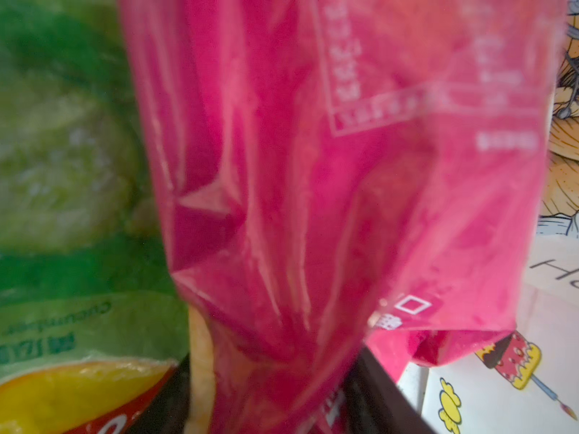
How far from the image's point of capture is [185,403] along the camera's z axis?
6.0 centimetres

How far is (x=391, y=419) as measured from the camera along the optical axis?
54mm

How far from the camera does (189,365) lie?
6.4cm

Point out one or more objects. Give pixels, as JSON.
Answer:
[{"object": "large pink packet", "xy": [317, 188]}, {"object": "green chips packet", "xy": [36, 169]}]

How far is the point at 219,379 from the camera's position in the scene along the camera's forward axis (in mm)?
70

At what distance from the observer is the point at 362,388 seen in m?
0.064

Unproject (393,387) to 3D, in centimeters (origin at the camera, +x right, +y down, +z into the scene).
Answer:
(2.5, 3.9, 6.2)

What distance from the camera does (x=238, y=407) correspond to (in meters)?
0.063

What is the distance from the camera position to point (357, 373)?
0.068m

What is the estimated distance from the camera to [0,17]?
5.0cm

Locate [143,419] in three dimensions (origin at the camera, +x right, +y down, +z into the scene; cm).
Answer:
(-3.1, 4.0, 5.2)
